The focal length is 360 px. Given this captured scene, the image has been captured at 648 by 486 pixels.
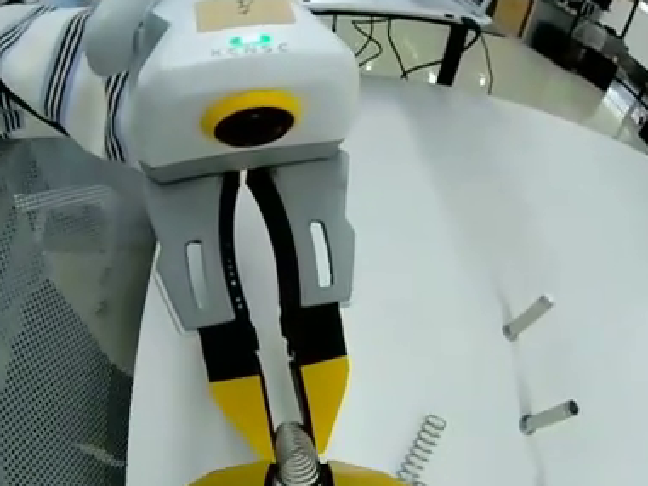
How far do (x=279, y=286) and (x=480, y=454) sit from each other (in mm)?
197

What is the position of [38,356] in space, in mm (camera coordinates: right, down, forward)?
(-195, 68, 180)

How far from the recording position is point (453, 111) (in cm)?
49.2

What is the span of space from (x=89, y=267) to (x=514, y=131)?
1.896 feet

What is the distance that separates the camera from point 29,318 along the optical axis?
0.183 m

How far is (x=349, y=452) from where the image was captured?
8.13 inches

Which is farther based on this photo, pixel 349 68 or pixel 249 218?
pixel 249 218

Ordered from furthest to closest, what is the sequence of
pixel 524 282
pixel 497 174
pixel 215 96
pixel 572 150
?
1. pixel 572 150
2. pixel 497 174
3. pixel 524 282
4. pixel 215 96

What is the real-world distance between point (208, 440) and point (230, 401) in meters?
0.106

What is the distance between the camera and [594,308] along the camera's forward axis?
0.305m

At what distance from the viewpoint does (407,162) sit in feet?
1.295

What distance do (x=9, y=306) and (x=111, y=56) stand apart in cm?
19.3

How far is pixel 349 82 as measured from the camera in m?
0.091

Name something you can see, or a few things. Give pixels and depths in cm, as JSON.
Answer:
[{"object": "held spring", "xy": [295, 451], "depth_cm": 11.4}]

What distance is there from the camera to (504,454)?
0.211m

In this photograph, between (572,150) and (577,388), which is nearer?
(577,388)

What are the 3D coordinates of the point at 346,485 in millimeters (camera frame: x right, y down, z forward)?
(8, 66, 83)

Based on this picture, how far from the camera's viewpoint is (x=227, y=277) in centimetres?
13.5
